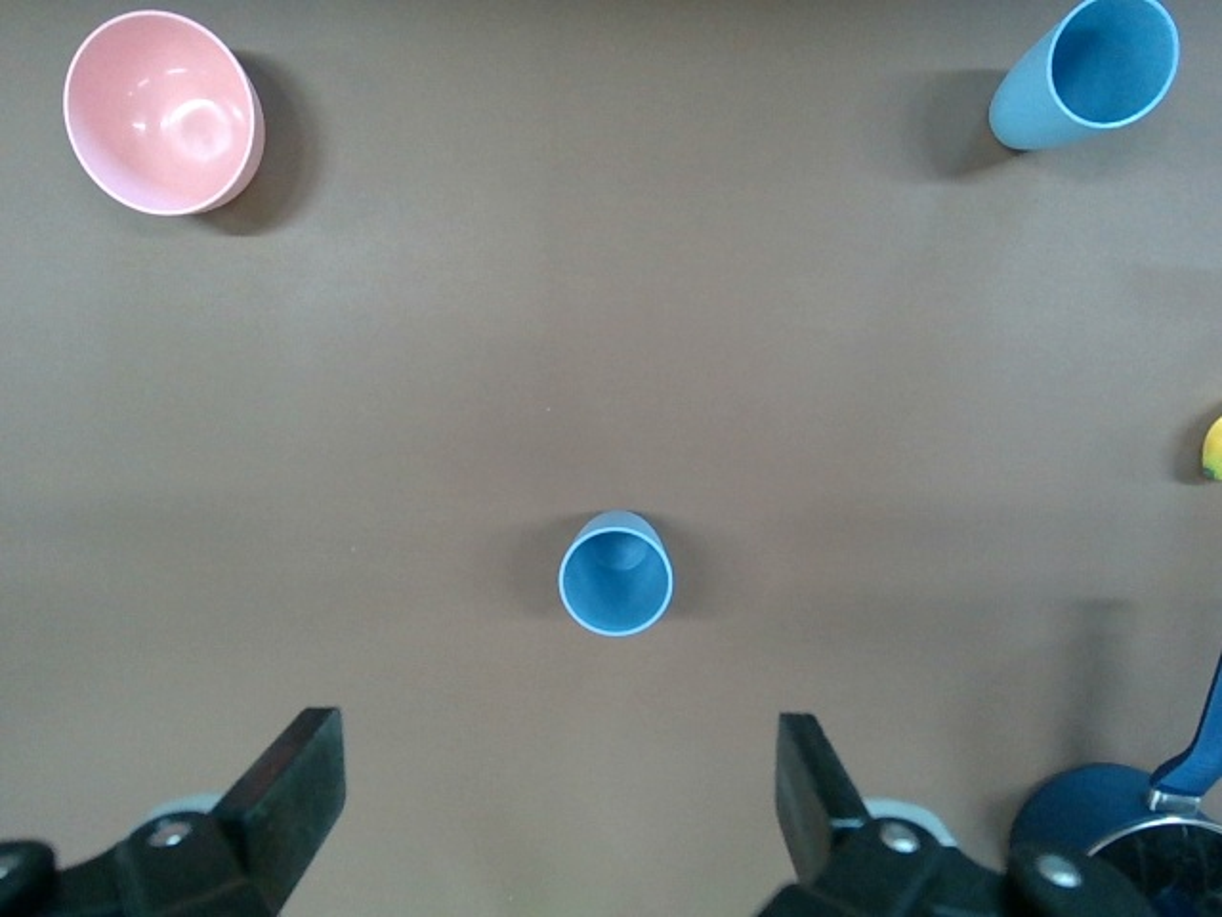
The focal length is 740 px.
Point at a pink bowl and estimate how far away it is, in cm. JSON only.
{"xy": [163, 113], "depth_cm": 54.7}
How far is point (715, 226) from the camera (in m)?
0.566
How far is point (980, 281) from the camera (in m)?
0.567
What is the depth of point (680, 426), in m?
0.594
